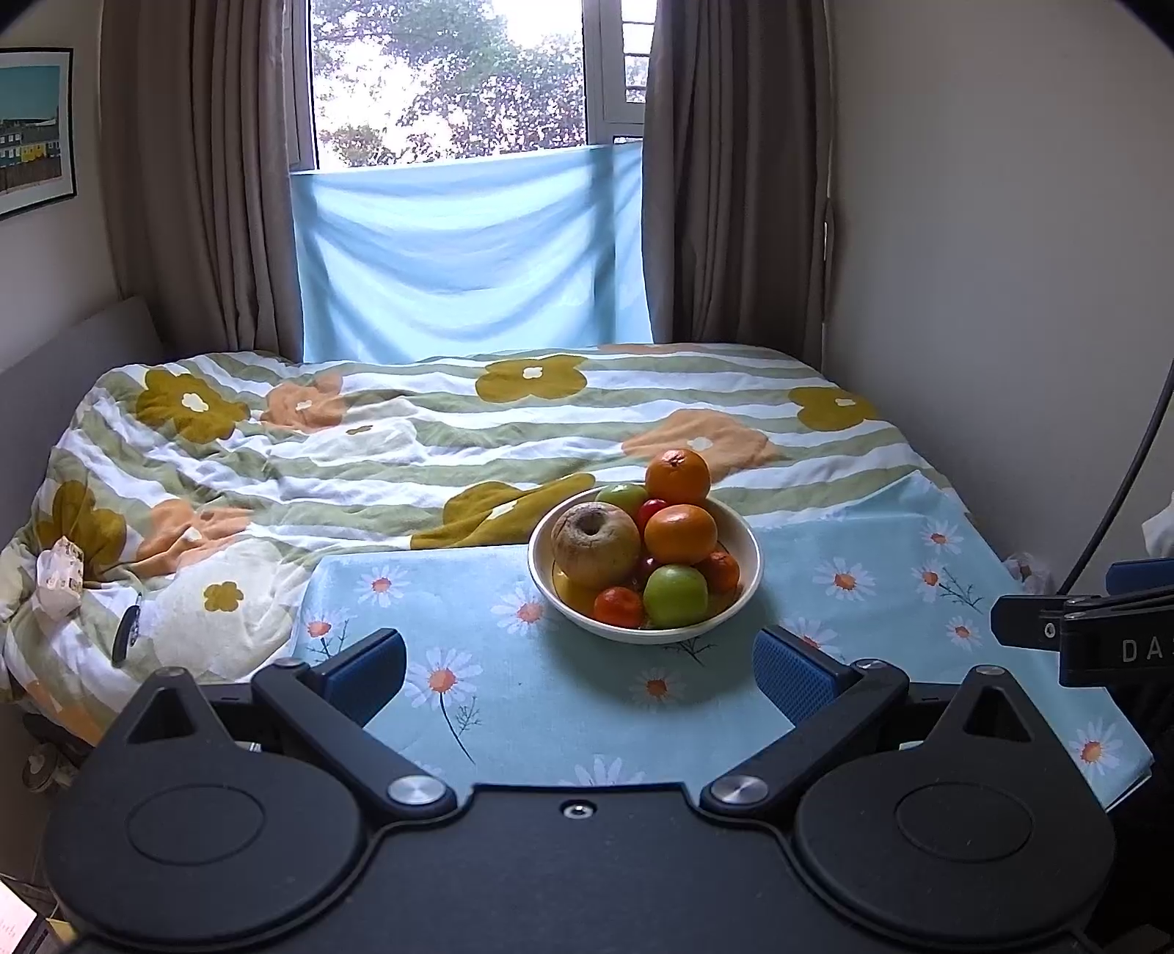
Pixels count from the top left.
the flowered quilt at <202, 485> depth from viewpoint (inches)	38
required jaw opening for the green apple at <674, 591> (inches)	2
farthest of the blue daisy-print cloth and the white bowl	white bowl
